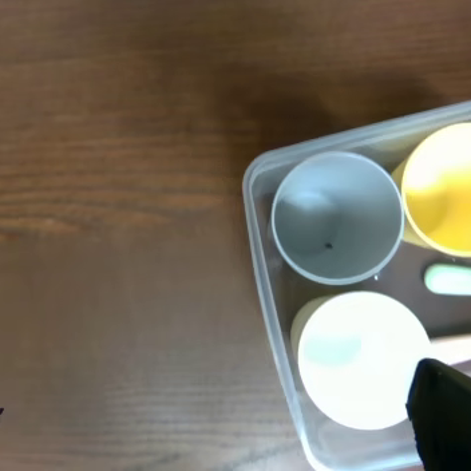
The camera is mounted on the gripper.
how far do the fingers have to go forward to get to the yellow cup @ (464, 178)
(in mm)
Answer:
About 190 mm
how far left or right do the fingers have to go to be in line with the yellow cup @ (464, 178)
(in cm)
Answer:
Right by 17.2 cm
